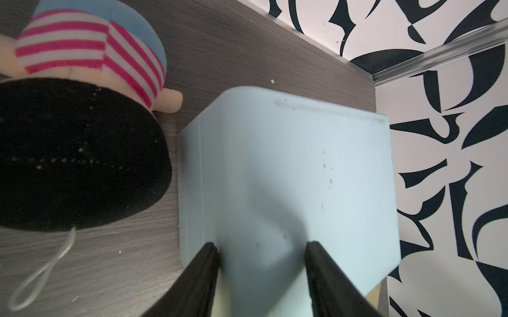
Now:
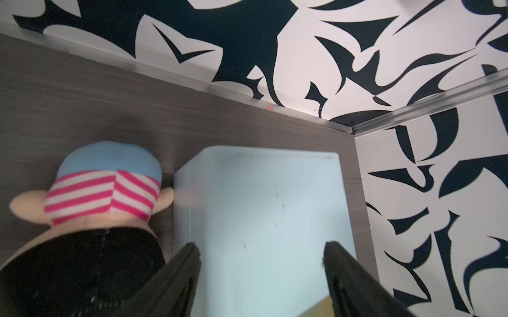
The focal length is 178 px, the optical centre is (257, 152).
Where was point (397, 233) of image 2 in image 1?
[407, 186]
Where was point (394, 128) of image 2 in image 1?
[421, 75]
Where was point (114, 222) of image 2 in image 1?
[107, 83]
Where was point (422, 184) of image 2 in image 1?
[445, 135]
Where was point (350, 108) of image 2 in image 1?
[377, 45]
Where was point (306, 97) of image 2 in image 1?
[331, 19]
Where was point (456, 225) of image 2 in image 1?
[475, 176]
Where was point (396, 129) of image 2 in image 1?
[424, 75]
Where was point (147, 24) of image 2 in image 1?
out of view
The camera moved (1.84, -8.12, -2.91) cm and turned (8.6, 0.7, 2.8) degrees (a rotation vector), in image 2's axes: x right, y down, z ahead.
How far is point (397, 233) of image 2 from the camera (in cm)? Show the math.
In image 1: (407, 186)
Lens distortion: small, but non-square pixels can throw off triangulation
Estimated depth ≈ 54.7 cm
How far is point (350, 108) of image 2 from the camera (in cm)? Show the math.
In image 1: (377, 45)
Lens distortion: small, but non-square pixels can throw off triangulation
Estimated depth ≈ 51.9 cm
